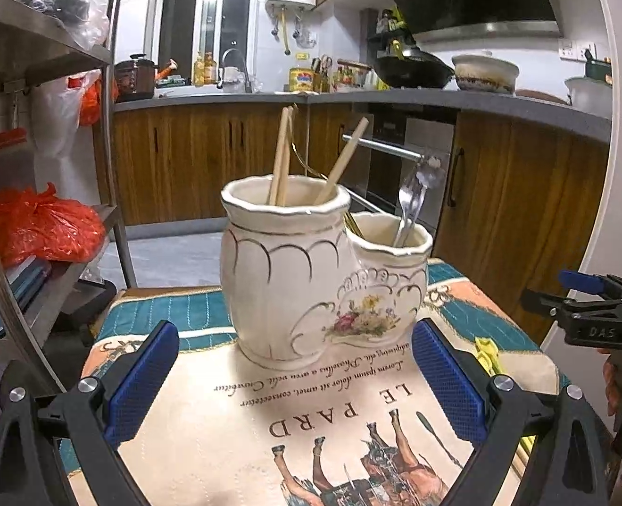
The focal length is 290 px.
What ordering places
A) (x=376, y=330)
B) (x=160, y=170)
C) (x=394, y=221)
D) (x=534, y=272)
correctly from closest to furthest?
(x=376, y=330)
(x=394, y=221)
(x=534, y=272)
(x=160, y=170)

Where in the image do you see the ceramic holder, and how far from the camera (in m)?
[296, 283], 0.171 m

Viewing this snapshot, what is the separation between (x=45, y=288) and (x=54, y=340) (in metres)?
0.351

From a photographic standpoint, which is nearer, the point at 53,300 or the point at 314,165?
the point at 53,300

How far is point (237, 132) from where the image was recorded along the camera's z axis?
141.7cm

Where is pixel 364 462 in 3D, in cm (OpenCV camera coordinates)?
(3.6, 13.3, 14.7)

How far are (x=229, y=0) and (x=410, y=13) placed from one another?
1.384 meters

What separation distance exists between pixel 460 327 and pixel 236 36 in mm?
2309

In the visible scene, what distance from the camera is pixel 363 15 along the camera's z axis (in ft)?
4.941

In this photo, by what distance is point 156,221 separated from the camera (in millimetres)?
1469

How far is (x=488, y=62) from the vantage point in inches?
24.72

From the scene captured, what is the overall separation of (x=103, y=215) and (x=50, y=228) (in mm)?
262

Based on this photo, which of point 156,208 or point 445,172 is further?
point 156,208

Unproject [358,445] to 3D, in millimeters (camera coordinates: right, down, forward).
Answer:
(33, 126, 159)

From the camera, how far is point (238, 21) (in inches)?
63.84

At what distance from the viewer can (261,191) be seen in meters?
0.215

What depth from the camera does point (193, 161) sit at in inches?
55.07

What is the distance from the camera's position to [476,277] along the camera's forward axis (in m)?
0.621
